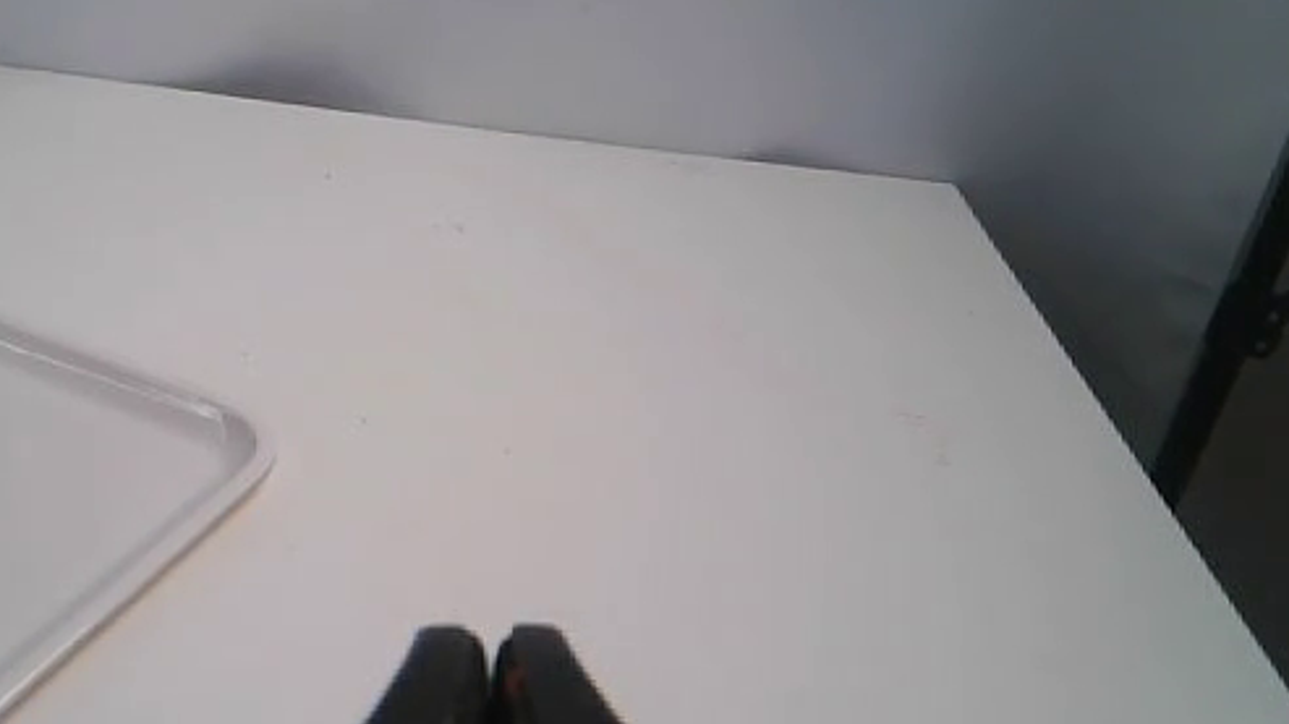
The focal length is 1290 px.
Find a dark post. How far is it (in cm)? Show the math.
Pixel: (1245, 299)
Edge pixels: (1222, 293), (1287, 321)
Size in the image = sqrt((1287 - 1222)**2 + (321 - 293)**2) = 71 px
Physical size ~ 4.0 cm
Depth = focal length * physical size / size in the image = 1290 * 4.0 / 71 = 72.7 cm
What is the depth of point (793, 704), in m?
0.376
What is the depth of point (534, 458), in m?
0.464
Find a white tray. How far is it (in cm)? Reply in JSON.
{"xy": [197, 414], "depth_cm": 45.0}
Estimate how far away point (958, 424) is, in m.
0.521
